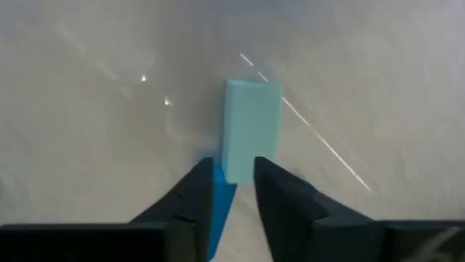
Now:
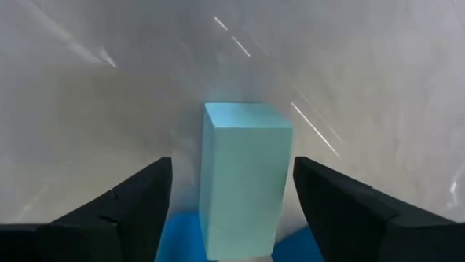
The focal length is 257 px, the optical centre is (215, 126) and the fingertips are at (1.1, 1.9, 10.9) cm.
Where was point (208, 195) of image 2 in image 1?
[228, 134]
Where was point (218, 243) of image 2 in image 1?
[238, 170]
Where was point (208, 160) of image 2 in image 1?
[231, 115]
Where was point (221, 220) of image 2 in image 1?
[240, 152]
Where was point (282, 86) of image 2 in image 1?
[280, 71]
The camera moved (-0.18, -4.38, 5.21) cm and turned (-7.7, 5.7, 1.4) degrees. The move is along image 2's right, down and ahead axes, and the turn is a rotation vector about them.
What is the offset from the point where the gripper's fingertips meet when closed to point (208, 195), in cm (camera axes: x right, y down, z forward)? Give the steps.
In image 1: (228, 134)
Lens distortion: small
Without the rotation = (228, 134) rotated by (7.7, -5.7, -1.4) degrees = (202, 99)
Shift in y = 99 - 195 = -96 px
Pixels from centre = 99 - 126 = -27 px
Depth = (focal length * move down - pixels from centre * move ahead) / shift = (257 * (-4.38) - (-27) * 5.21) / (-96) = (-1125.66 - (-140.67)) / (-96) = -984.99 / (-96) = 10.3 cm
Right of the camera = (x - centre x) * depth / focal length = (208 - 215) * 10.3 / 257 = -0.3 cm
Down from the camera = (y - centre y) * depth / focal length = (195 - 126) * 10.3 / 257 = 2.8 cm
Offset = (right, down, depth) - fingertips = (-0.3, 2.8, 10.3) - (1.1, 1.9, 10.9) = (-1.4, 0.9, -0.6) cm
Between the fingers? yes
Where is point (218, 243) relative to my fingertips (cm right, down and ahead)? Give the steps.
In image 1: (238, 170)
Lens distortion: small
Without the rotation = (238, 170) rotated by (7.7, -5.7, -1.4) degrees = (213, 135)
Shift in y = 135 - 243 = -108 px
Pixels from centre = 135 - 126 = 9 px
Depth = (focal length * move down - pixels from centre * move ahead) / shift = (257 * (-4.38) - 9 * 5.21) / (-108) = (-1125.66 - 46.89) / (-108) = -1172.55 / (-108) = 10.9 cm
Right of the camera = (x - centre x) * depth / focal length = (218 - 215) * 10.9 / 257 = 0.1 cm
Down from the camera = (y - centre y) * depth / focal length = (243 - 126) * 10.9 / 257 = 5.0 cm
Offset = (right, down, depth) - fingertips = (0.1, 5.0, 10.9) - (1.1, 1.9, 10.9) = (-1.0, 3.1, 0.0) cm
Between the fingers? no
